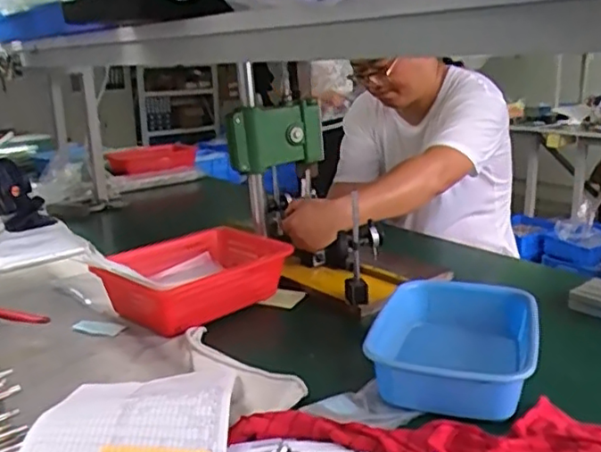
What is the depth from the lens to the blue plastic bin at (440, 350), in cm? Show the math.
Edges: (362, 350), (539, 350)
Real size parallel to the image plane ≈ 25.2 cm
Size in the image = 539 - 362 = 177 px
Focal length ≈ 610 px
Distance = focal length × real size / size in the image = 610 × 25.2 / 177 = 86.8 cm
